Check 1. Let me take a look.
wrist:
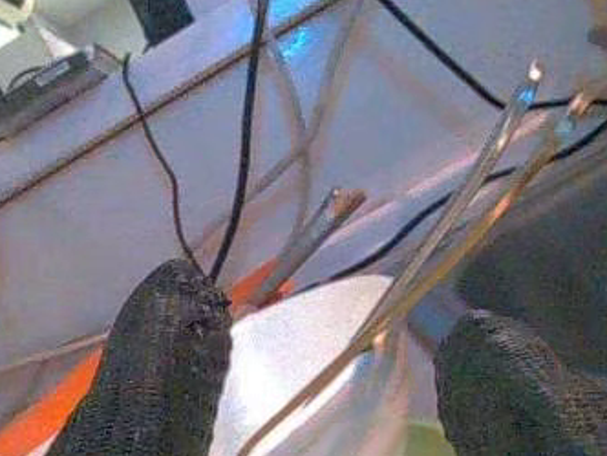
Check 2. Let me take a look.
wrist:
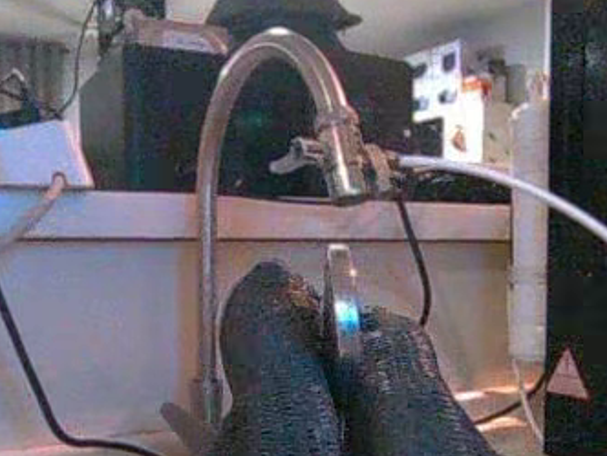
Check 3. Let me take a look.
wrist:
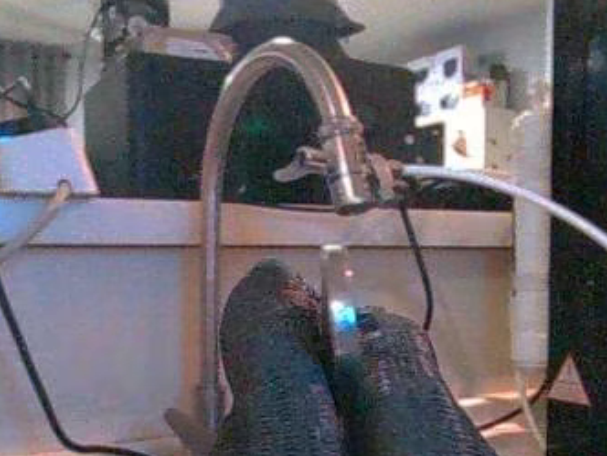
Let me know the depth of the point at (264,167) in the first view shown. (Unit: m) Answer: 0.603 metres
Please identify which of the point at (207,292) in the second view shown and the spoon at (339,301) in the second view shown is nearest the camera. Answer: the spoon at (339,301) in the second view shown
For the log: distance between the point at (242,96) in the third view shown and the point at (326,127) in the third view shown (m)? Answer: 0.122 metres
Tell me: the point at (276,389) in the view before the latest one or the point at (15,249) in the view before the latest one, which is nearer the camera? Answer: the point at (276,389) in the view before the latest one
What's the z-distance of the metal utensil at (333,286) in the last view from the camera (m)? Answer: 0.094 metres
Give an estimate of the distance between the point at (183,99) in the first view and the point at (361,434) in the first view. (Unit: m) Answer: 0.474 metres
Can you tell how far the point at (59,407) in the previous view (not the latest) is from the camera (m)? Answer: 0.551 metres
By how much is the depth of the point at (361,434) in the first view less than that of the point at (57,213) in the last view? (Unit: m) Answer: 0.381 metres
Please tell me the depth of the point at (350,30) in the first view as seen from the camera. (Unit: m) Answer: 0.596 metres
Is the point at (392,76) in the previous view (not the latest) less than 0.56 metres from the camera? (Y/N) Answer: N
